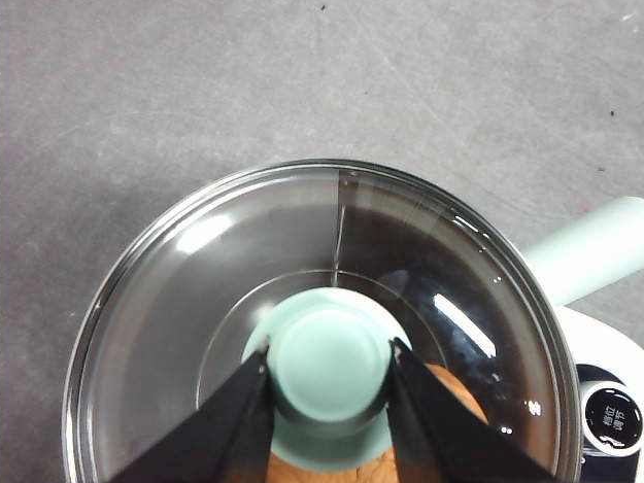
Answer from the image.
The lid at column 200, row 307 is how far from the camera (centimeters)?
Around 17.4 centimeters.
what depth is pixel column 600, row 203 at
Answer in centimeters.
33.0 centimeters, roughly.
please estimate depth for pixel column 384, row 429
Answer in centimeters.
I'd say 11.5 centimeters.
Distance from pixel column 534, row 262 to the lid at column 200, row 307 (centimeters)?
About 13.4 centimeters.
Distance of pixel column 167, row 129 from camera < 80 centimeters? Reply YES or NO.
YES
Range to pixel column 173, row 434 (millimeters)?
Roughly 81 millimeters.
